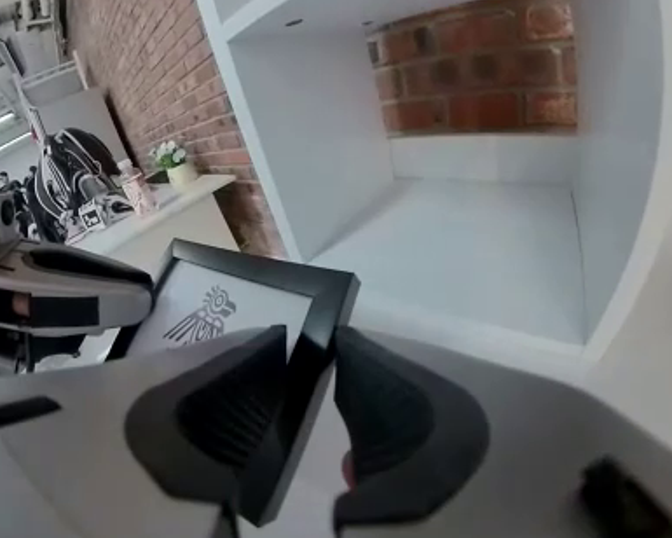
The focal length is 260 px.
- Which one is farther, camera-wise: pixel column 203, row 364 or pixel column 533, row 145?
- pixel column 533, row 145
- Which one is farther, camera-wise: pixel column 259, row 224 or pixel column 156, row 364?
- pixel column 259, row 224
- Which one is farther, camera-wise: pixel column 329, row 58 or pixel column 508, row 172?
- pixel column 508, row 172
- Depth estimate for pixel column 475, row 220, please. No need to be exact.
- about 28 centimetres
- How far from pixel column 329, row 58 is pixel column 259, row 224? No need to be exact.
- about 79 centimetres
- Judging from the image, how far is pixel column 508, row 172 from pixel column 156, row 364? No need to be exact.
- about 39 centimetres
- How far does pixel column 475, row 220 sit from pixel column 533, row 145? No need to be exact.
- about 13 centimetres
